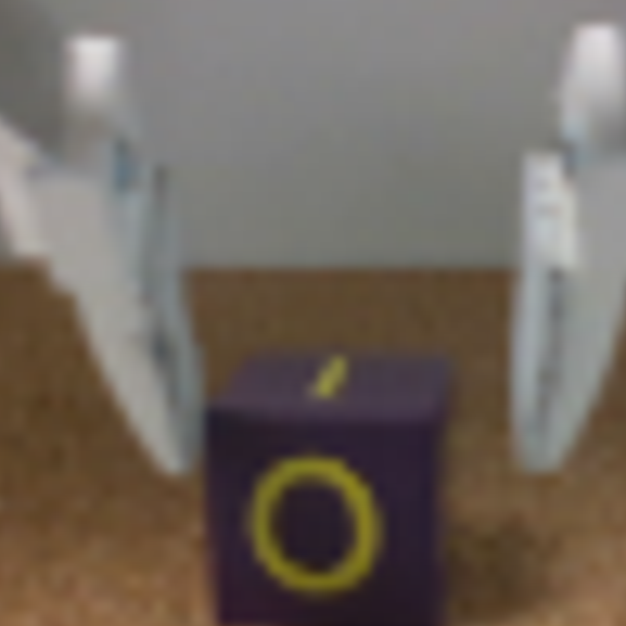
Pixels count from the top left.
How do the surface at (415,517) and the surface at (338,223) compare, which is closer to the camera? the surface at (415,517)
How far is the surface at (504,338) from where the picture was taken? around 36.7 cm
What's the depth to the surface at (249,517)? around 19.7 cm
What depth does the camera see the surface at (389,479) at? around 19.2 cm
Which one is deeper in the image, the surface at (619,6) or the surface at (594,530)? the surface at (619,6)
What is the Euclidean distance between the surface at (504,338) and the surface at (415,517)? around 17.9 cm
